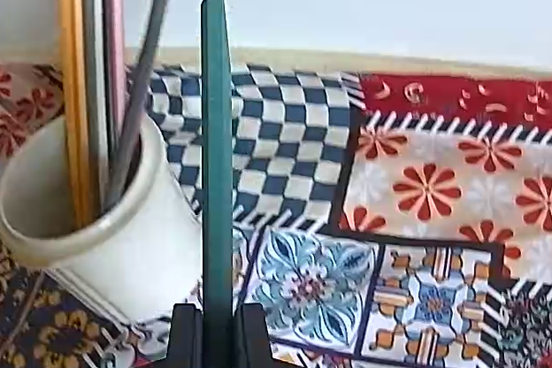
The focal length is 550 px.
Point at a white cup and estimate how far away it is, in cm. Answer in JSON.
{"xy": [137, 259], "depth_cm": 25.5}
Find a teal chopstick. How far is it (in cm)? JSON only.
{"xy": [211, 16], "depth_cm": 14.4}
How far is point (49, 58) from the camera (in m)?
0.416
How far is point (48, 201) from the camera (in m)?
0.287
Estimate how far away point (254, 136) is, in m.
0.359
